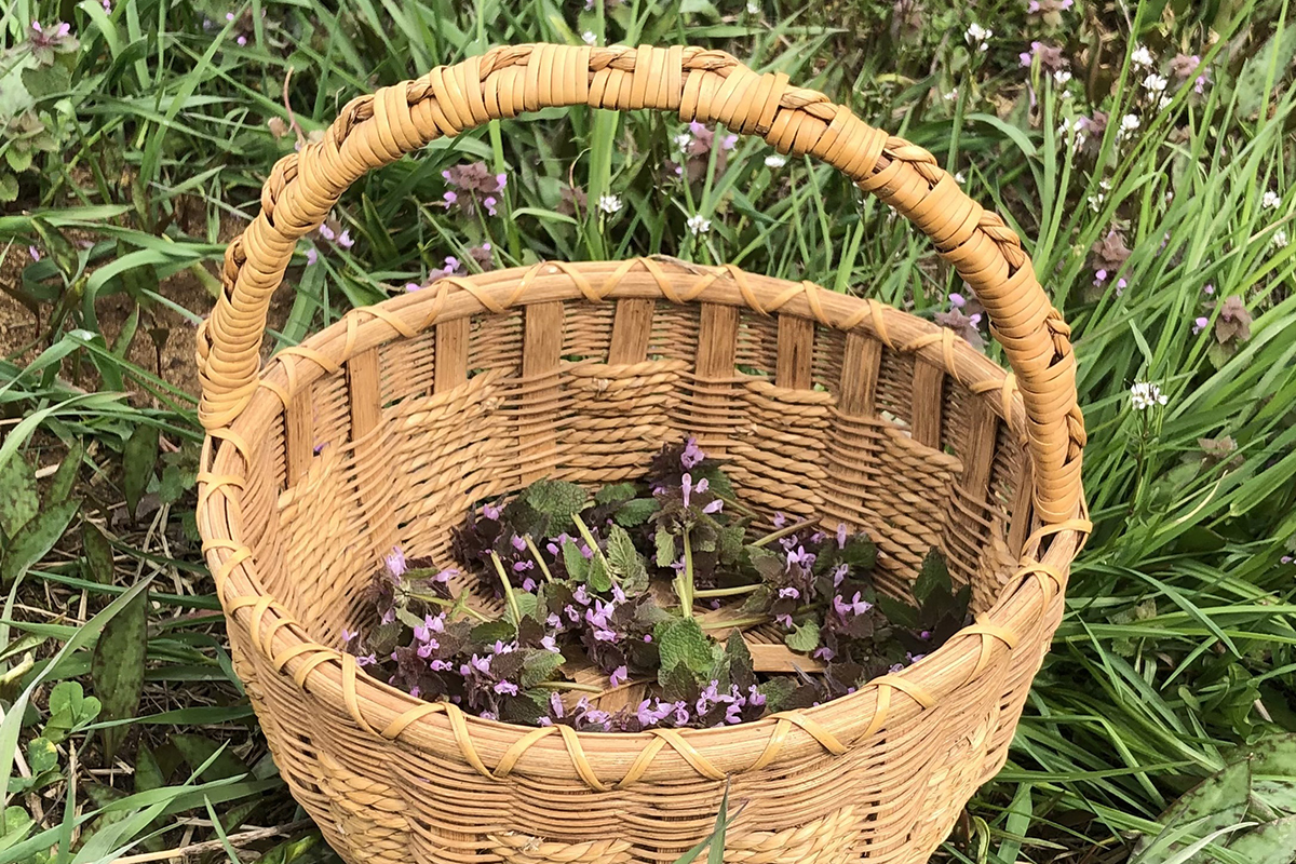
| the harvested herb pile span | 8.1in |
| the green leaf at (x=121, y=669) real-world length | 2.0in |
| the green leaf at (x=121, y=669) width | 0.6in |
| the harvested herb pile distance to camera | 23.9in |
